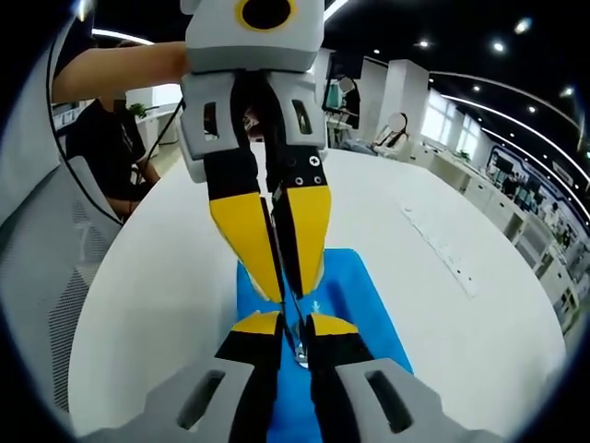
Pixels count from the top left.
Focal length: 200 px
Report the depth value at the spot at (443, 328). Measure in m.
around 0.178 m
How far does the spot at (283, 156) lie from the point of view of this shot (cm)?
around 8.6 cm
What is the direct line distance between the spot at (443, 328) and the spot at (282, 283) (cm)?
around 25.0 cm
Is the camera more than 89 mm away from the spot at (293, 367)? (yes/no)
yes
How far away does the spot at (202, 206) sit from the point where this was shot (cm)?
around 32.0 cm
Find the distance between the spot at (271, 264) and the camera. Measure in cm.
around 7.6 cm
